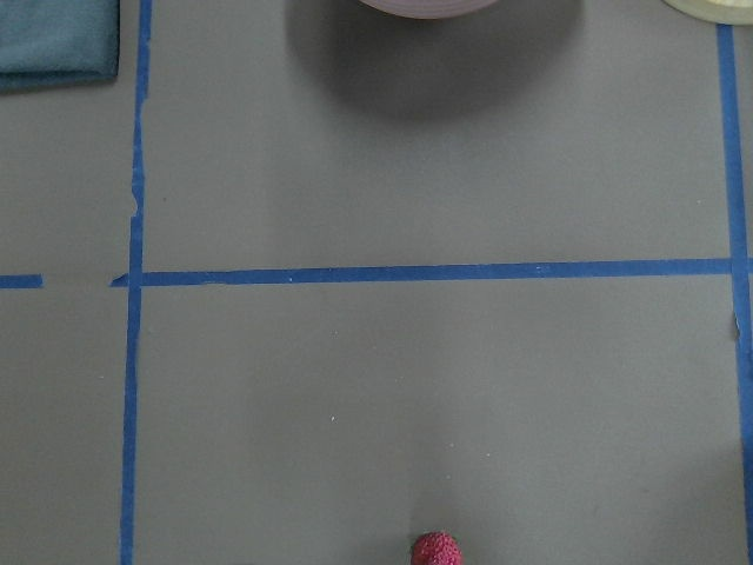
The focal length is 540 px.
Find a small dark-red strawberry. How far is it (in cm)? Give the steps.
Pixel: (434, 549)
Opposite edges: (411, 547), (458, 547)
Size in pixels = 458 - 411 = 47 px
True size ≈ 2.9 cm
Distance = focal length * true size / size in pixels = 540 * 2.9 / 47 = 33.3 cm
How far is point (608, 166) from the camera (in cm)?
35.3
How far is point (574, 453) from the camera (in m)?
0.34
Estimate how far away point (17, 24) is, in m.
0.40
